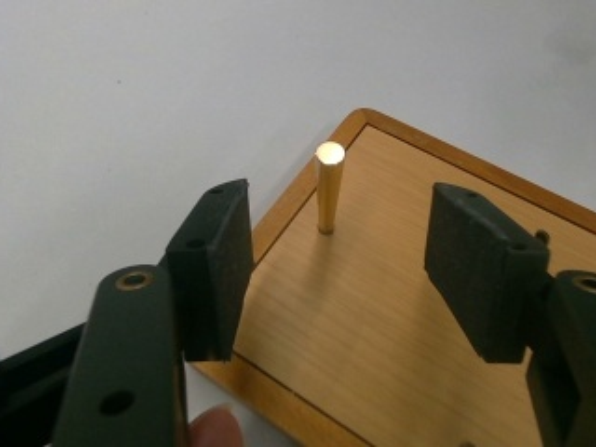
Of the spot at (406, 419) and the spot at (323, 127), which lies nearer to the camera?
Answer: The spot at (406, 419).
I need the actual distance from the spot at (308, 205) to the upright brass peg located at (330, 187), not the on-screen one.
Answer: Roughly 27 mm.
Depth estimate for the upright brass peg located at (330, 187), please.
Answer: I'd say 116 mm.
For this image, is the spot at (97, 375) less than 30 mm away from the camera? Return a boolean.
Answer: false
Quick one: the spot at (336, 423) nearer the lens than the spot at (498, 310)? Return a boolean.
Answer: false
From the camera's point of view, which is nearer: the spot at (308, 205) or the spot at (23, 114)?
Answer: The nearer one is the spot at (308, 205).
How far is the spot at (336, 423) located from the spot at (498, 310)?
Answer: ~55 mm
